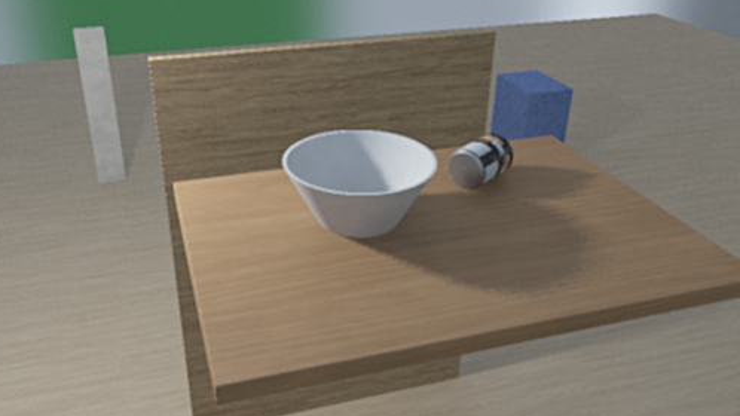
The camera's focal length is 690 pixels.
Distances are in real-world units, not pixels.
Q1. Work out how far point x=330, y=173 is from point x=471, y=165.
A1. 0.25 m

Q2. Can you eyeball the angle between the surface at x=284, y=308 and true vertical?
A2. 90 deg

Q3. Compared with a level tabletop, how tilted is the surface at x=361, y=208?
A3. 62 deg

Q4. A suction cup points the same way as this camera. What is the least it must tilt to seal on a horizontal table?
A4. 61 deg

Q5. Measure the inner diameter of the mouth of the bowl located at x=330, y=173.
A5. 0.24 m

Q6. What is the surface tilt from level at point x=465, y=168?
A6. 90 deg

